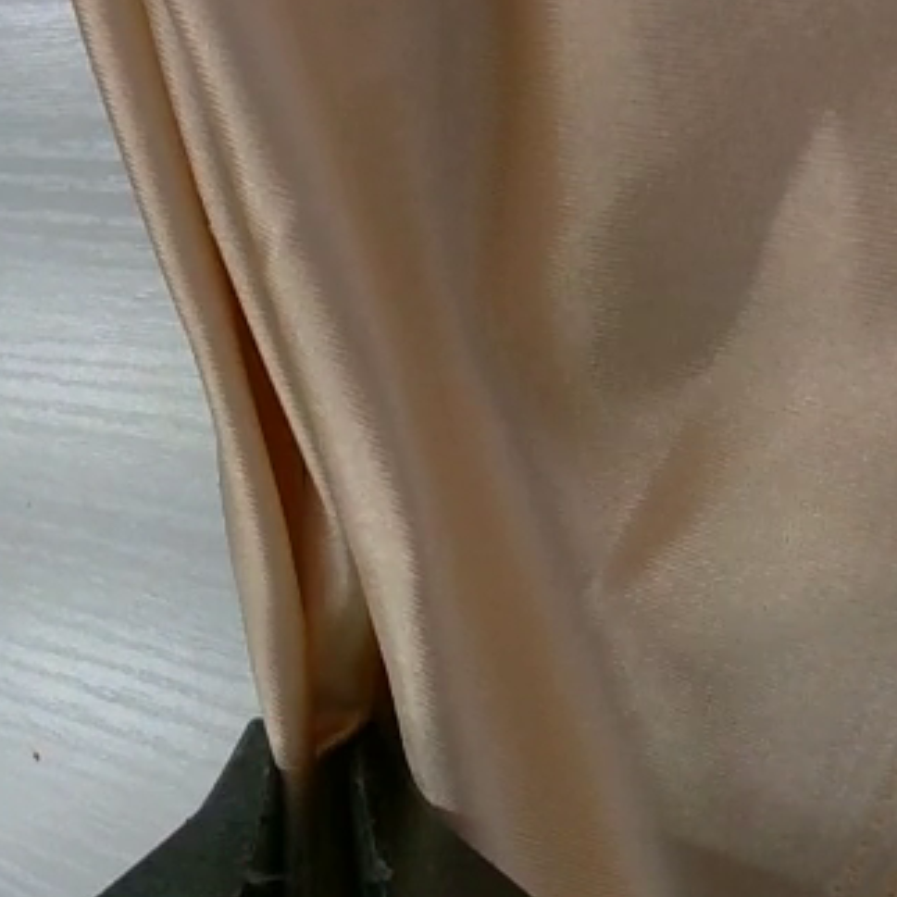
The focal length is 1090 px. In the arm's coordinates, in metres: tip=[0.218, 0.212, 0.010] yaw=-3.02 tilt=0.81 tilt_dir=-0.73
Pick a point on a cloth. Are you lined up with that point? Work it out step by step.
Cloth: at (709, 326)
Going straight down, the gripper lands at: (339, 745)
Offset right in the image ≈ 0.046 m
Offset up in the image ≈ 0.059 m
Image right, in the arm's axes = (cos(yaw), sin(yaw)) = (cos(-3.02), sin(-3.02)) = (-0.993, -0.121)
Image up, in the arm's axes = (-sin(yaw), cos(yaw)) = (0.121, -0.993)
Move = offset right × image right + offset up × image up = 0.046 × (-0.993, -0.121) + 0.059 × (0.121, -0.993) = (-0.039, -0.064) m
Goal = tip + move = (0.218, 0.212) + (-0.039, -0.064) = (0.179, 0.148) m
Length of the move = √((-0.039)² + (-0.064)²) = 0.075 m
Lined up (within 0.02 m)? 0.075 ≥ 0.02, so no
